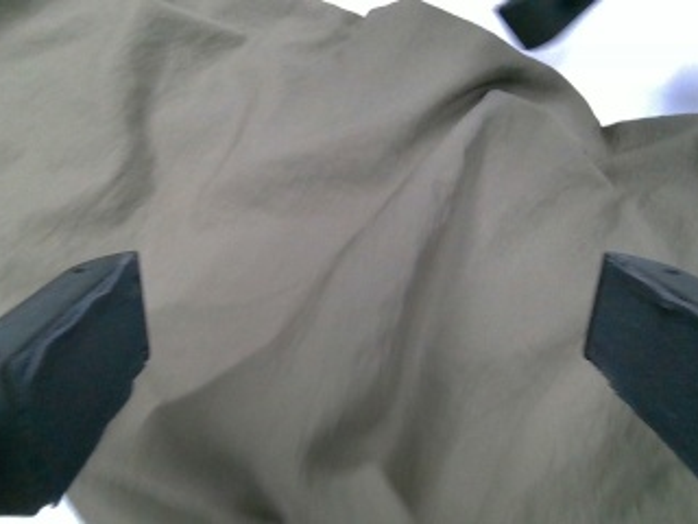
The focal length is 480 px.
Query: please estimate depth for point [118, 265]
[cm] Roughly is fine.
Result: 9 cm.
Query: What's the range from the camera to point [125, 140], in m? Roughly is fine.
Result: 0.24 m.
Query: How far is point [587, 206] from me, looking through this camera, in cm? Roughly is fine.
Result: 22 cm.
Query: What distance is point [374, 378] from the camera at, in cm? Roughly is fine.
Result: 18 cm.
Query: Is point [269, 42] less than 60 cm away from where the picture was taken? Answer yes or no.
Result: Yes.
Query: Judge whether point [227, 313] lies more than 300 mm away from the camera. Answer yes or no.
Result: No.
